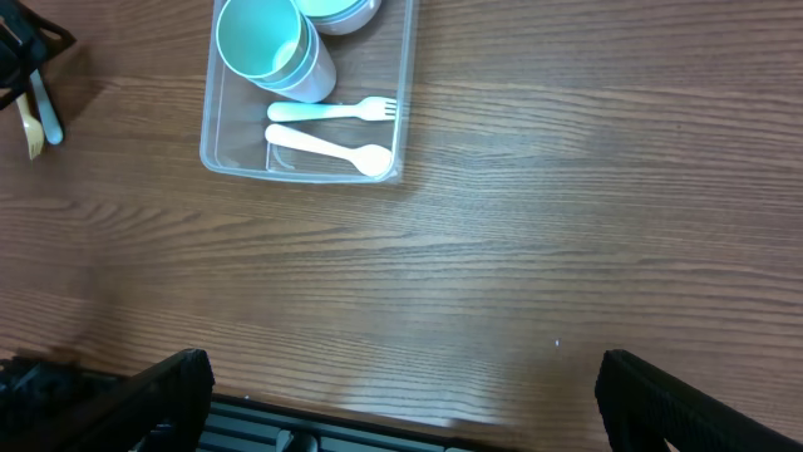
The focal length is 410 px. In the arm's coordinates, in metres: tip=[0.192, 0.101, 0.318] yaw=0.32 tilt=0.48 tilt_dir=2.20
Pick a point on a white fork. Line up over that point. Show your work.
White fork: at (374, 108)
Where the gripper would land: (450, 268)
Error right in the picture ~ -0.078 m
Error up in the picture ~ 0.166 m
Picture right, in the arm's axes = (cos(yaw), sin(yaw)) = (cos(0.32), sin(0.32)) = (0.949, 0.315)
Picture up, in the arm's axes = (-sin(yaw), cos(yaw)) = (-0.315, 0.949)
Move = error right * picture right + error up * picture up = -0.078 * (0.949, 0.315) + 0.166 * (-0.315, 0.949) = (-0.126, 0.133) m
New position = tip + move = (0.192, 0.101) + (-0.126, 0.133) = (0.066, 0.234) m
Distance to move = sqrt((-0.126)**2 + 0.133**2) = 0.183 m
Lined up already (within 0.02 m)? 0.183 >= 0.02, so no
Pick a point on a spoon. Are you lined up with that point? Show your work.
Spoon: at (369, 157)
Where the gripper would land: (450, 268)
Error right in the picture ~ -0.084 m
Error up in the picture ~ 0.115 m
Picture right, in the arm's axes = (cos(yaw), sin(yaw)) = (cos(0.32), sin(0.32)) = (0.949, 0.315)
Picture up, in the arm's axes = (-sin(yaw), cos(yaw)) = (-0.315, 0.949)
Move = error right * picture right + error up * picture up = -0.084 * (0.949, 0.315) + 0.115 * (-0.315, 0.949) = (-0.116, 0.083) m
New position = tip + move = (0.192, 0.101) + (-0.116, 0.083) = (0.076, 0.184) m
Distance to move = sqrt((-0.116)**2 + 0.083**2) = 0.143 m
Lined up (within 0.02 m)? 0.143 >= 0.02, so no
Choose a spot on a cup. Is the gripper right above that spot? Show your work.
Cup: at (271, 49)
Where the gripper would land: (450, 268)
Error right in the picture ~ -0.166 m
Error up in the picture ~ 0.209 m
Picture right, in the arm's axes = (cos(yaw), sin(yaw)) = (cos(0.32), sin(0.32)) = (0.949, 0.315)
Picture up, in the arm's axes = (-sin(yaw), cos(yaw)) = (-0.315, 0.949)
Move = error right * picture right + error up * picture up = -0.166 * (0.949, 0.315) + 0.209 * (-0.315, 0.949) = (-0.223, 0.146) m
New position = tip + move = (0.192, 0.101) + (-0.223, 0.146) = (-0.031, 0.247) m
Distance to move = sqrt((-0.223)**2 + 0.146**2) = 0.267 m
Lined up (within 0.02 m)? 0.267 >= 0.02, so no
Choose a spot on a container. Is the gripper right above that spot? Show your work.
Container: at (372, 54)
Where the gripper would land: (450, 268)
Error right in the picture ~ -0.085 m
Error up in the picture ~ 0.232 m
Picture right, in the arm's axes = (cos(yaw), sin(yaw)) = (cos(0.32), sin(0.32)) = (0.949, 0.315)
Picture up, in the arm's axes = (-sin(yaw), cos(yaw)) = (-0.315, 0.949)
Move = error right * picture right + error up * picture up = -0.085 * (0.949, 0.315) + 0.232 * (-0.315, 0.949) = (-0.154, 0.193) m
New position = tip + move = (0.192, 0.101) + (-0.154, 0.193) = (0.038, 0.294) m
Distance to move = sqrt((-0.154)**2 + 0.193**2) = 0.247 m
Lined up (within 0.02 m)? 0.247 >= 0.02, so no
